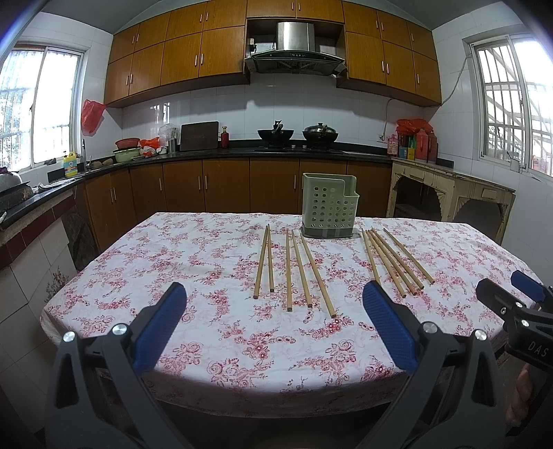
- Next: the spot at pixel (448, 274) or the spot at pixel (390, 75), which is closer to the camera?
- the spot at pixel (448, 274)
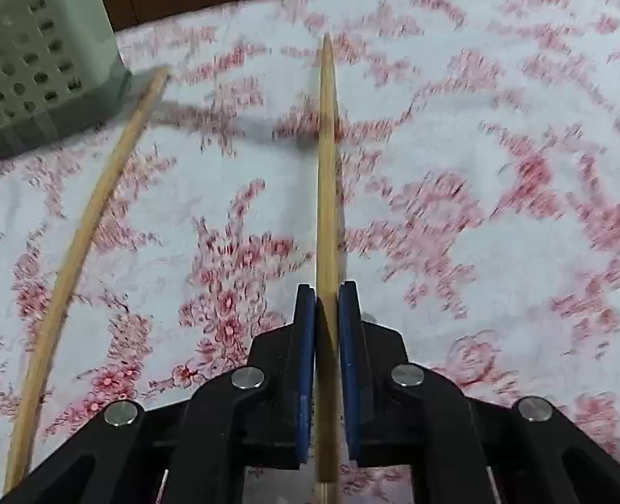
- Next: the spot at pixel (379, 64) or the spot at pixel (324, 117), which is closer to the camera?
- the spot at pixel (324, 117)
